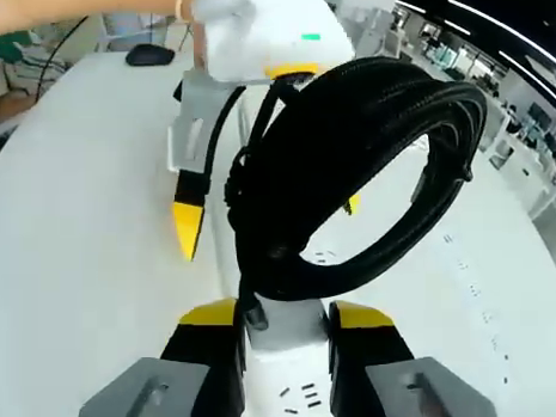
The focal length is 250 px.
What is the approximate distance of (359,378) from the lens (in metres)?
0.06

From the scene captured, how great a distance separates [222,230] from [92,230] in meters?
0.12

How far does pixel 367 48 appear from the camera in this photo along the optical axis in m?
2.90

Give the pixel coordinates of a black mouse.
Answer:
(150, 54)

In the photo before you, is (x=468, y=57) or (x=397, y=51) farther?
(x=468, y=57)

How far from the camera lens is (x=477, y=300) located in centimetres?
23.7

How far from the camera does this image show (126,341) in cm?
13.5

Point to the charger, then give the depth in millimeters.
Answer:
[287, 392], 122 millimeters

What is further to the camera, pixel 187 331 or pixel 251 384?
pixel 251 384

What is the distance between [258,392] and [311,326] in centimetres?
7.2

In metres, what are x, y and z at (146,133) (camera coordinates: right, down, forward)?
(-0.158, -0.087, 0.263)

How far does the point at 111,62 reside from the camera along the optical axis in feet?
1.16

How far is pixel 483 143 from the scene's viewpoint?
1.53 m

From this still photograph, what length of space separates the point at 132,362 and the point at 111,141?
0.23 metres

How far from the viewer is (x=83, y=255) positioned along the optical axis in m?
0.16

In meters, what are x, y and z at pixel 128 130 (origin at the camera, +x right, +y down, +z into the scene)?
(-0.183, -0.091, 0.259)

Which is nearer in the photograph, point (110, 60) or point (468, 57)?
point (110, 60)

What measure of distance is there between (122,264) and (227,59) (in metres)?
0.17

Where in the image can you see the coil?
[367,189]

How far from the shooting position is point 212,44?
9.8 cm
